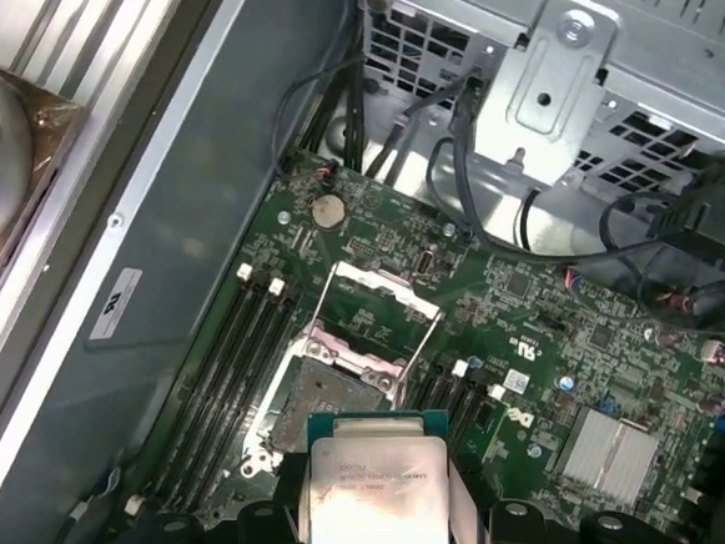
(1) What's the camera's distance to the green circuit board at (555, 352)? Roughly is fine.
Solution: 0.30 m
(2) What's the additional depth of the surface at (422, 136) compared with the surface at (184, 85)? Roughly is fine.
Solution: 0.17 m
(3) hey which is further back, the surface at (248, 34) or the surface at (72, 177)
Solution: The surface at (72, 177)
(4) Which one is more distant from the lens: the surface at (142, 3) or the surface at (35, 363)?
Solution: The surface at (142, 3)
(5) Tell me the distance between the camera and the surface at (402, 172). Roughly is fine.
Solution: 0.32 m
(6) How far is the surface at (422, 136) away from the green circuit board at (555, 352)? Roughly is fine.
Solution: 0.16 m
